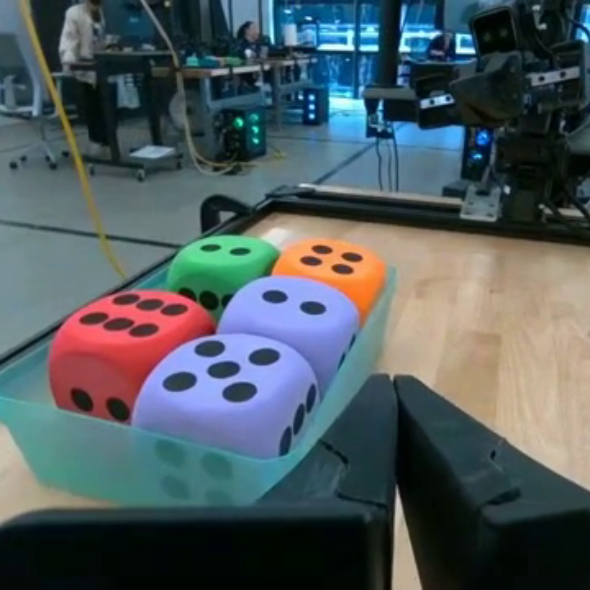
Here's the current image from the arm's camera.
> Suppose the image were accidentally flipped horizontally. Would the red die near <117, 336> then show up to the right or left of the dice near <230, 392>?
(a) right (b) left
a
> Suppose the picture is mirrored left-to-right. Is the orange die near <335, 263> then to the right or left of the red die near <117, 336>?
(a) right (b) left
b
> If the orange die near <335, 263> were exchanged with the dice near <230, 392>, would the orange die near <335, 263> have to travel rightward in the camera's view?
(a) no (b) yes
a
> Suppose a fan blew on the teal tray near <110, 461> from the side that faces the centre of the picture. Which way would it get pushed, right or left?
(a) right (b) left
b
